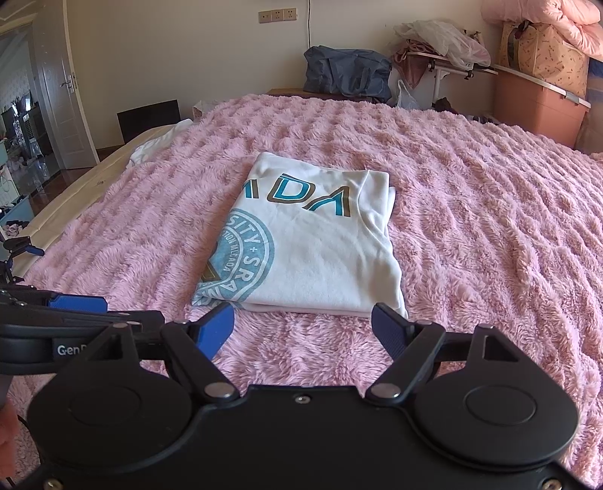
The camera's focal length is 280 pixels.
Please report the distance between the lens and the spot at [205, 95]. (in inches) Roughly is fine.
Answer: about 73 in
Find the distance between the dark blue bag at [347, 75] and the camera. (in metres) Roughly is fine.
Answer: about 1.43 m
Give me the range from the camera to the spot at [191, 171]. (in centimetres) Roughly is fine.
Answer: about 56 cm
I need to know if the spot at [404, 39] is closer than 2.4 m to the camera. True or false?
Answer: true
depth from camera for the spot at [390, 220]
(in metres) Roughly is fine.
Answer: about 0.43 m
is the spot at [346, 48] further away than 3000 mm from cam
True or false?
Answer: false
